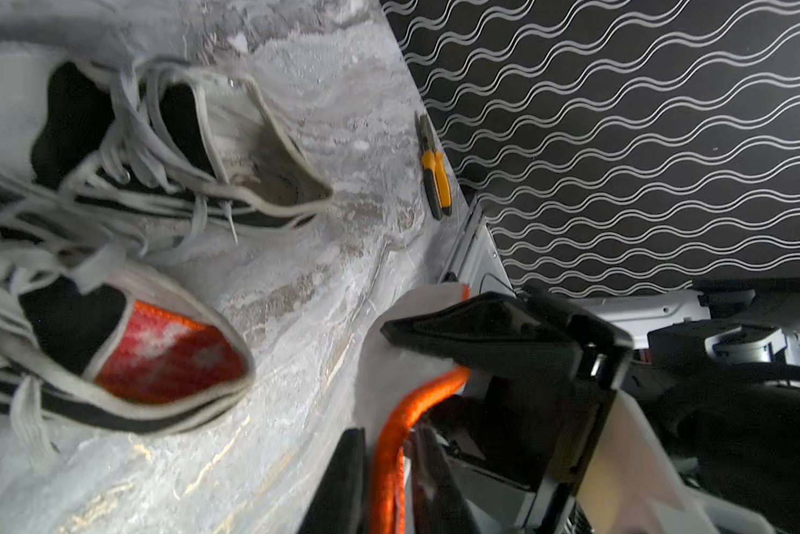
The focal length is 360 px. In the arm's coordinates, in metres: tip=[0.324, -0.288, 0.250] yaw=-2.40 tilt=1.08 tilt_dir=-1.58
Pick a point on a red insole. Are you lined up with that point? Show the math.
Red insole: at (169, 359)
Where the gripper would land if it went straight down: (391, 448)
Error right in the picture ≈ 0.023 m, after correcting for the viewing angle (in raw pixels, the point is left of the landing spot)
Error up in the picture ≈ 0.013 m
Picture right, in the arm's axes = (cos(yaw), sin(yaw)) = (cos(-2.40), sin(-2.40)) = (-0.737, -0.675)
Picture up, in the arm's axes = (-sin(yaw), cos(yaw)) = (0.675, -0.737)
Move = error right × picture right + error up × picture up = 0.023 × (-0.737, -0.675) + 0.013 × (0.675, -0.737) = (-0.008, -0.025) m
Goal = tip + move = (0.324, -0.288) + (-0.008, -0.025) = (0.316, -0.313) m
Distance to move = √((-0.008)² + (-0.025)²) = 0.026 m
Lined up (within 0.02 m)? 0.026 ≥ 0.02, so no
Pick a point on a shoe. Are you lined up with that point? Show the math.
Shoe: at (195, 124)
Where the gripper would land if it went straight down: (391, 448)
Error right in the picture ≈ -0.003 m
Error up in the picture ≈ 0.140 m
Picture right, in the arm's axes = (cos(yaw), sin(yaw)) = (cos(-2.40), sin(-2.40)) = (-0.737, -0.675)
Picture up, in the arm's axes = (-sin(yaw), cos(yaw)) = (0.675, -0.737)
Move = error right × picture right + error up × picture up = -0.003 × (-0.737, -0.675) + 0.140 × (0.675, -0.737) = (0.097, -0.101) m
Goal = tip + move = (0.324, -0.288) + (0.097, -0.101) = (0.421, -0.389) m
Distance to move = √(0.097² + (-0.101)²) = 0.140 m
Lined up (within 0.02 m)? 0.140 ≥ 0.02, so no
